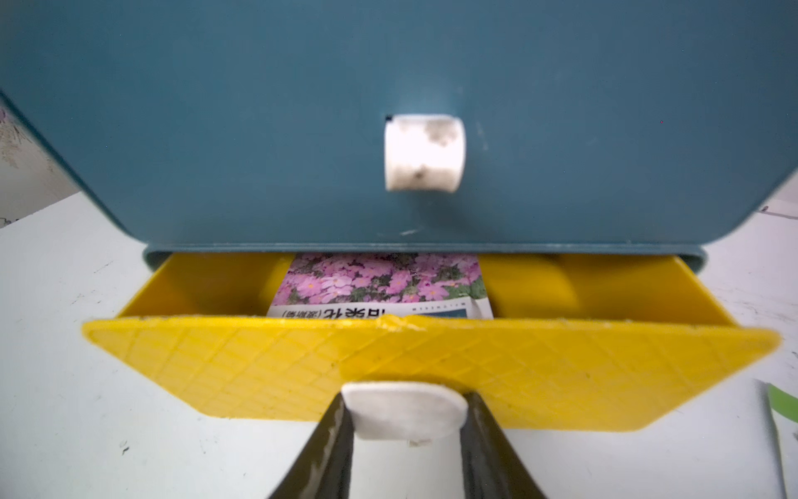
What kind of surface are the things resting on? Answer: They are on a plain white surface with a few small marks.
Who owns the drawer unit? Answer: Can't tell from the photo.
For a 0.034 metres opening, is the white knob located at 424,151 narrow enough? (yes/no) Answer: yes
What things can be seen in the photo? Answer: There is a blue drawer front with a white knob, an open yellow drawer with a white handle, a printed flower picture inside it, black gripper fingers, and part of a green and white item at the right edge.
